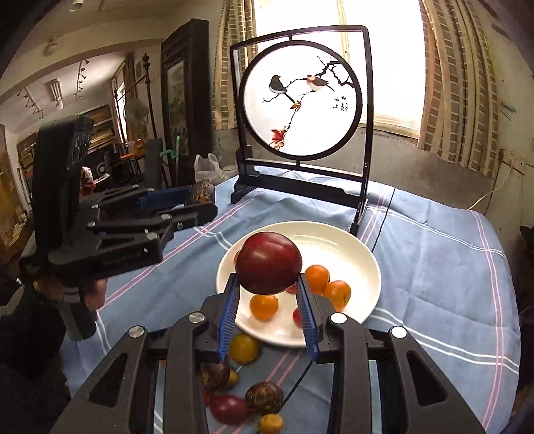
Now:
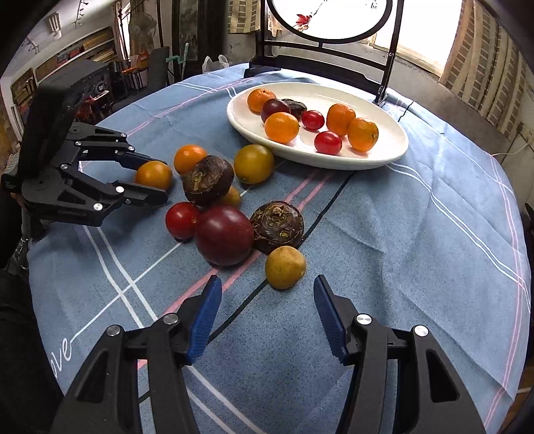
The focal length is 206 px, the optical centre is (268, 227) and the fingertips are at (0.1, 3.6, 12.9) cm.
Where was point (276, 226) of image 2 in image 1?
[263, 402]
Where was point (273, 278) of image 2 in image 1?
[262, 432]
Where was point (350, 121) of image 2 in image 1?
[325, 286]
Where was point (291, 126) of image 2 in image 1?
[270, 307]
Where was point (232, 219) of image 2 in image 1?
[232, 404]
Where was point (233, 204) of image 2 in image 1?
[232, 386]
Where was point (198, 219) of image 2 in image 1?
[211, 402]
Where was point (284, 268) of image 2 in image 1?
[268, 429]
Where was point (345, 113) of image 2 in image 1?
[320, 278]
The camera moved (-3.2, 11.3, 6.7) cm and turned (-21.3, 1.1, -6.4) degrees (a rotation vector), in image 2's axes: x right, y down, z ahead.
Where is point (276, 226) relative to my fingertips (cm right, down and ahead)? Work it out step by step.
Same point in image 1: (263, 402)
Lens distortion: too large to triangulate
Depth ≈ 14.7 cm
Right of the camera = (x - centre x) · depth / focal length = (276 - 268) · 14.7 / 206 = 0.6 cm
Down from the camera = (y - centre y) · depth / focal length = (226 - 227) · 14.7 / 206 = -0.1 cm
From the fingertips = (right, down, depth) - fingertips = (0.6, -0.1, 14.7) - (0.1, 3.6, 12.9) = (0.5, -3.7, 1.8) cm
Would the fingertips close on that exact spot? no
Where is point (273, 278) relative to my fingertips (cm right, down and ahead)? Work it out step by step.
Same point in image 1: (262, 432)
Lens distortion: too large to triangulate
Depth ≈ 12.9 cm
Right of the camera = (x - centre x) · depth / focal length = (273 - 268) · 12.9 / 206 = 0.3 cm
Down from the camera = (y - centre y) · depth / focal length = (278 - 227) · 12.9 / 206 = 3.2 cm
From the fingertips = (right, down, depth) - fingertips = (0.3, 3.2, 12.9) - (0.1, 3.6, 12.9) = (0.2, -0.4, 0.0) cm
Would the fingertips close on that exact spot? yes
